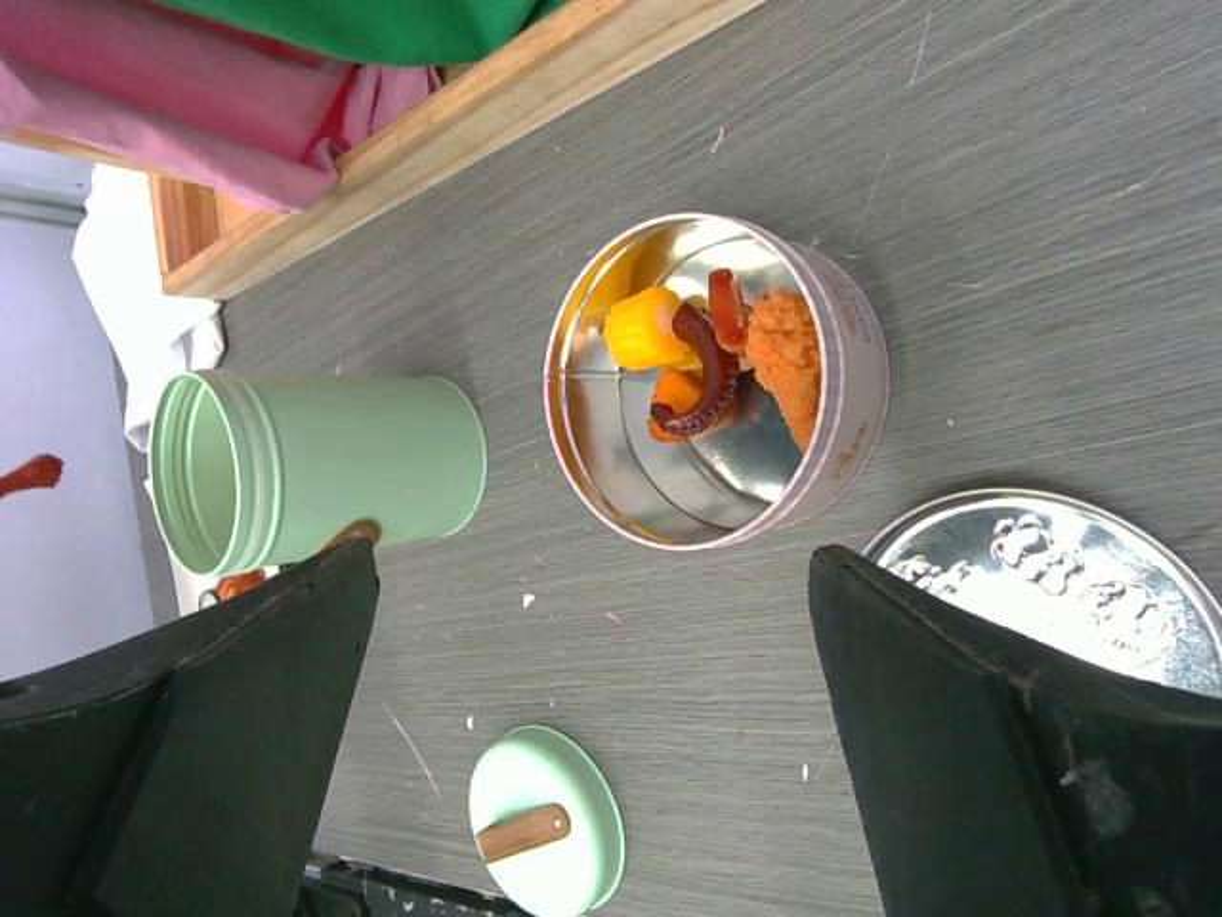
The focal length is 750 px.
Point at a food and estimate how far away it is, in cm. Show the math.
Pixel: (642, 342)
Edges: (638, 293), (652, 367)
Size in the image = √((652 − 638)² + (367 − 293)²) = 75 px
Actual size ≈ 3.4 cm
Distance = focal length × actual size ÷ size in the image = 750 × 3.4 ÷ 75 = 34.0 cm
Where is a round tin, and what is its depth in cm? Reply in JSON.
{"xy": [715, 488], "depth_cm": 36.3}
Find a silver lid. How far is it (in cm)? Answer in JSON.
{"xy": [1045, 564], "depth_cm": 27.7}
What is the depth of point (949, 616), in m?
0.10
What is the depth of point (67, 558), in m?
0.82
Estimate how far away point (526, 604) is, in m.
0.45
